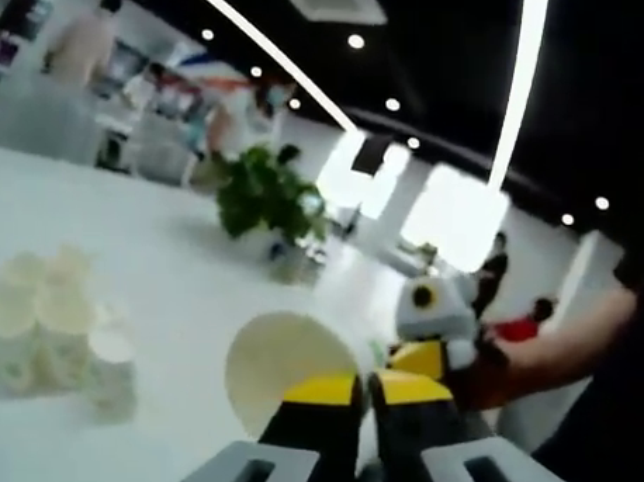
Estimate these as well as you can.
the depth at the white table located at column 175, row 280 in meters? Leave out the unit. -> 0.54
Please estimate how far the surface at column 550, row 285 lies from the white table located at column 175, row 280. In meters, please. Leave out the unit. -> 5.61
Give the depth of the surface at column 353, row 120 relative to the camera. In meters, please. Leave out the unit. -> 5.90
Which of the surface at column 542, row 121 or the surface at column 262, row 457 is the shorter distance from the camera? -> surface at column 262, row 457
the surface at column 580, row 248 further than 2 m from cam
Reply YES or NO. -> YES
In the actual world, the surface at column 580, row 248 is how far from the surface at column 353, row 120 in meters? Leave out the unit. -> 5.11
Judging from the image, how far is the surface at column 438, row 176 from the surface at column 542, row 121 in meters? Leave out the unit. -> 2.77
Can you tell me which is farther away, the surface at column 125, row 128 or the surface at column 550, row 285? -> surface at column 550, row 285
